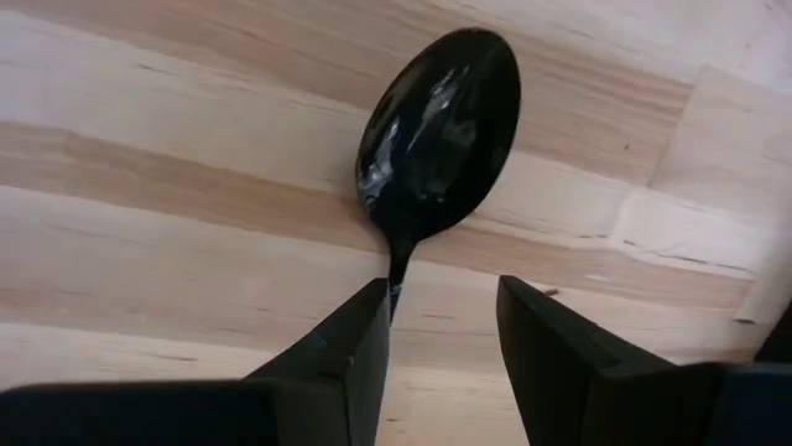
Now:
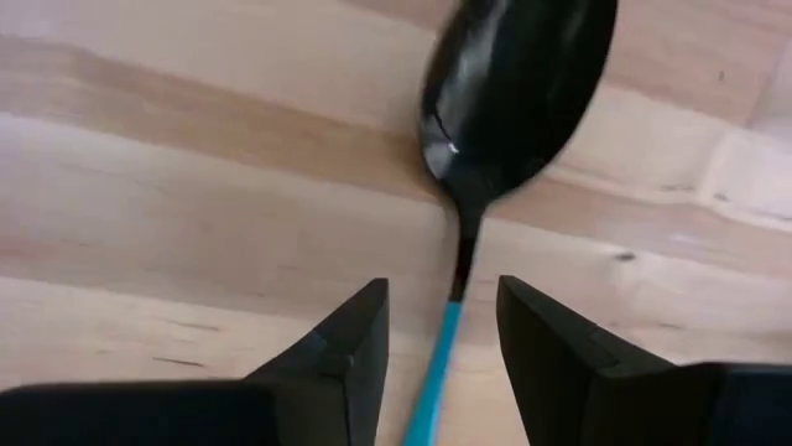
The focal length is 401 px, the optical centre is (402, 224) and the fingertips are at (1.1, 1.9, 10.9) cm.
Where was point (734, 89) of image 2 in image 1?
[636, 158]
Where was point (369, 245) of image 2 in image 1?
[316, 287]
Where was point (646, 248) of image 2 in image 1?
[566, 284]
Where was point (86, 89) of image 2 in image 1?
[76, 165]
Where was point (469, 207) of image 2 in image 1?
[400, 245]
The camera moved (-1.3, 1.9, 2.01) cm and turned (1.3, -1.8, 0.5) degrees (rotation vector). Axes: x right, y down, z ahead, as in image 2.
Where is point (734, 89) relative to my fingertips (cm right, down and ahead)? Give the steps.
Match in image 1: (636, 158)
Lens distortion: small
Corrected for the turn = (636, 158) rotated by (-1.3, 1.8, -0.5) degrees = (652, 164)
Parallax in x = 652 - 734 = -82 px
Pixels from centre = 652 - 402 = 250 px
Depth = (focal length · move right - pixels from centre · move ahead) / parallax = (401 · (-1.3) - 250 · 2.01) / (-82) = (-521.3 - 502.5) / (-82) = -1023.8 / (-82) = 12.5 cm
Right of the camera = (x - centre x) · depth / focal length = (734 - 402) · 12.5 / 401 = 10.3 cm
Down from the camera = (y - centre y) · depth / focal length = (89 - 224) · 12.5 / 401 = -4.2 cm
From the fingertips = (right, down, depth) - fingertips = (10.3, -4.2, 12.5) - (1.1, 1.9, 10.9) = (9.2, -6.1, 1.6) cm
Would closing now pinch that exact spot? no
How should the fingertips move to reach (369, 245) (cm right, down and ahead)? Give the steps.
Match in image 1: (316, 287)
Lens distortion: small
Corrected for the turn = (316, 287) rotated by (-1.3, 1.8, -0.5) degrees = (329, 297)
Parallax in y = 297 - 245 = 52 px
Pixels from centre = 297 - 224 = 73 px
Depth = (focal length · move down - pixels from centre · move ahead) / parallax = (401 · 1.9 - 73 · 2.01) / 52 = (761.9 - 146.73) / 52 = 615.17 / 52 = 11.8 cm
Right of the camera = (x - centre x) · depth / focal length = (369 - 402) · 11.8 / 401 = -1.0 cm
Down from the camera = (y - centre y) · depth / focal length = (245 - 224) · 11.8 / 401 = 0.6 cm
From the fingertips = (right, down, depth) - fingertips = (-1.0, 0.6, 11.8) - (1.1, 1.9, 10.9) = (-2.1, -1.3, 0.9) cm
Would closing now pinch that exact spot? maybe
